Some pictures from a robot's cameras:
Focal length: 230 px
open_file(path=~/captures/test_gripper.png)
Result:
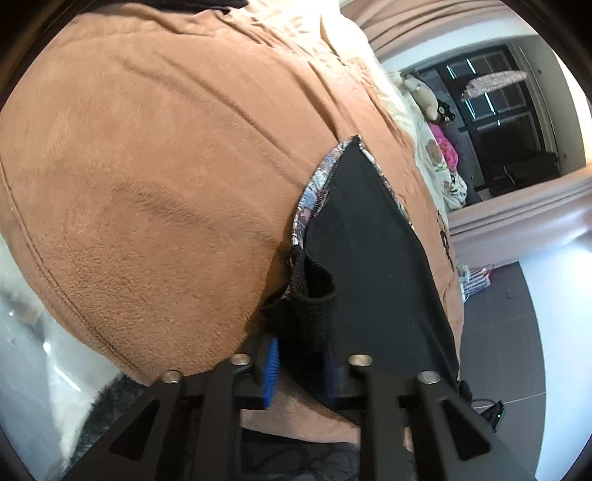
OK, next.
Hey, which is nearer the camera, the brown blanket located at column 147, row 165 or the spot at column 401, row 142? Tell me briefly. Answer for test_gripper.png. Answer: Going with the brown blanket located at column 147, row 165.
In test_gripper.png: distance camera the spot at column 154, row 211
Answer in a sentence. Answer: It's about 9.1 cm away.
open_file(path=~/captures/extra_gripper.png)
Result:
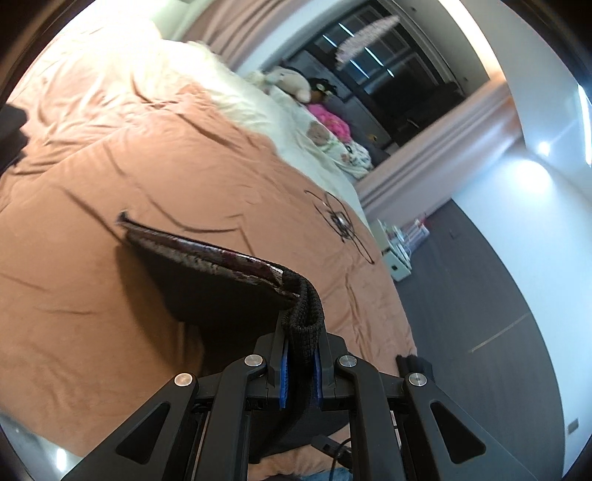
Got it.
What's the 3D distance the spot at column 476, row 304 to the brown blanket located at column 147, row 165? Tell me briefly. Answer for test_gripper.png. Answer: approx 219.7 cm
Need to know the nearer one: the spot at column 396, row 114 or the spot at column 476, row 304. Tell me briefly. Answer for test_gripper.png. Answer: The spot at column 396, row 114.
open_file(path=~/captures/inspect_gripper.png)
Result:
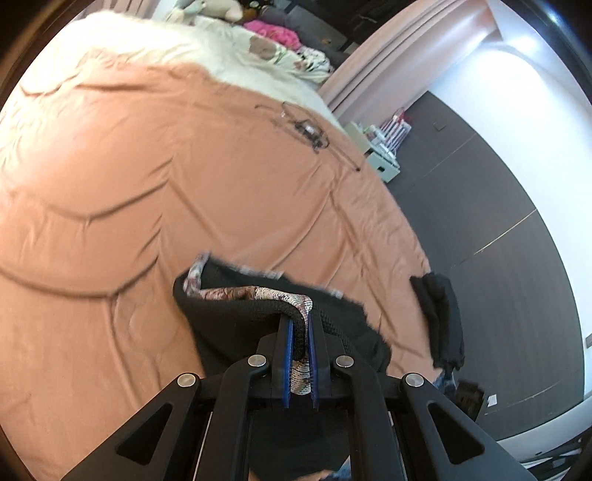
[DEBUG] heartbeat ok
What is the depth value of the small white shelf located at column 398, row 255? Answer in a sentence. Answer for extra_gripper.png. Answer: It's 165.4 cm away.
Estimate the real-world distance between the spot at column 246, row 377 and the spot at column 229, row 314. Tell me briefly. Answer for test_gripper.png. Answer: About 4.2 cm.
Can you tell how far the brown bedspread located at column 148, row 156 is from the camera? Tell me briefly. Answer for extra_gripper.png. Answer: Approximately 38.6 cm.
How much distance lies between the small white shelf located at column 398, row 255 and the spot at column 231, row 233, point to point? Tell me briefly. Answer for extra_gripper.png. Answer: 151.1 cm
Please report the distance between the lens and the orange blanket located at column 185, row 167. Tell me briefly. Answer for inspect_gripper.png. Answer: Maybe 32.5 cm.
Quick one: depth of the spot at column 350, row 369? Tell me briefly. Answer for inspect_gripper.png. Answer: Close to 7.2 cm.
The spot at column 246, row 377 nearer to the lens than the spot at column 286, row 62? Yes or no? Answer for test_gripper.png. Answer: Yes
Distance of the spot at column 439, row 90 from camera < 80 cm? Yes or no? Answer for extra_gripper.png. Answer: No
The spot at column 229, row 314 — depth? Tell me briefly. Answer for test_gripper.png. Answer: Around 10.7 cm.
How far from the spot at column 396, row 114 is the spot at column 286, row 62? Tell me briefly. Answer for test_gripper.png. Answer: ~72.6 cm
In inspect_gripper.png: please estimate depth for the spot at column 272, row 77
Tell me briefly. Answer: Somewhere near 85.9 cm.
